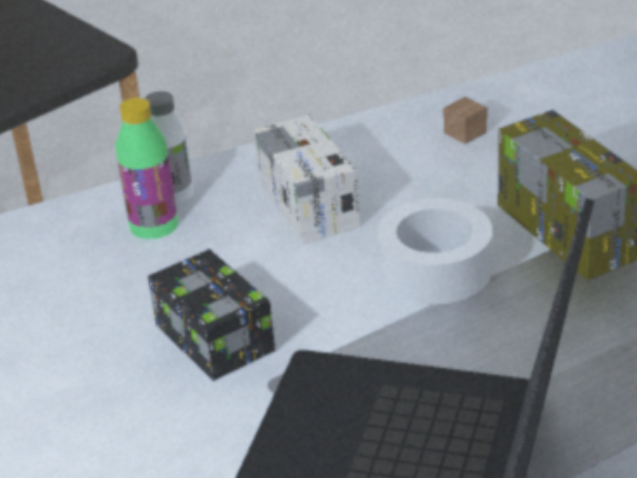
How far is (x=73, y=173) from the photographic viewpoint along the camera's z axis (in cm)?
286.1

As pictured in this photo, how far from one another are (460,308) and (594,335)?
0.135m

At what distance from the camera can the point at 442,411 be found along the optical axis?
130.1 centimetres

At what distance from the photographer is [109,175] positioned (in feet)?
9.345

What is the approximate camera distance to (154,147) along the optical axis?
1517 mm

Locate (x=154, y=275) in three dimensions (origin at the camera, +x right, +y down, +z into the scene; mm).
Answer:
(-154, 34, 1414)

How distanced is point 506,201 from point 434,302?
172 mm

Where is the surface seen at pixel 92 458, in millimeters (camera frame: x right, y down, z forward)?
(-197, 191, 1305)

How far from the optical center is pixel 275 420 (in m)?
1.309

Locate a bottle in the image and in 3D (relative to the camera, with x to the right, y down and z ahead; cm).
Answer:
(145,173), at (-17.5, -6.6, 152.5)

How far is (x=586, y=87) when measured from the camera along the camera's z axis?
5.815 ft

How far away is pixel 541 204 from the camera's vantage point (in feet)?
4.900

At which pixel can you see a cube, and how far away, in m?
[465, 119], 1.664 m

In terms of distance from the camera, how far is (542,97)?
1759mm
